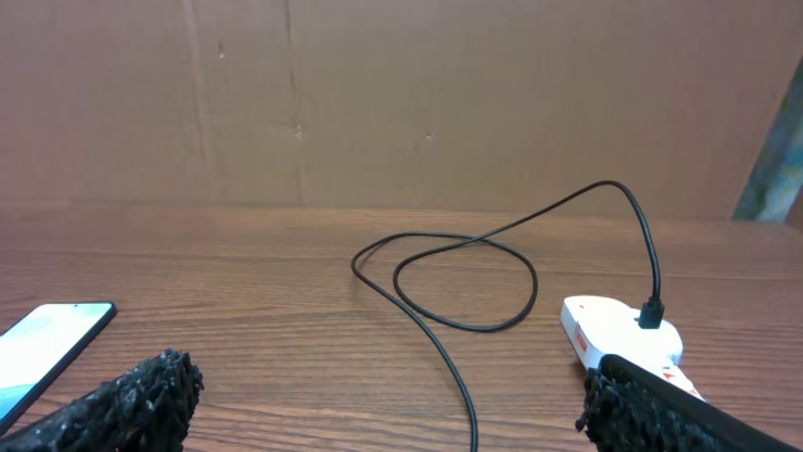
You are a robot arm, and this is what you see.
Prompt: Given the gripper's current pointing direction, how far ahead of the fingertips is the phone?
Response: ~8.0 in

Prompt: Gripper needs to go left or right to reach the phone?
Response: left

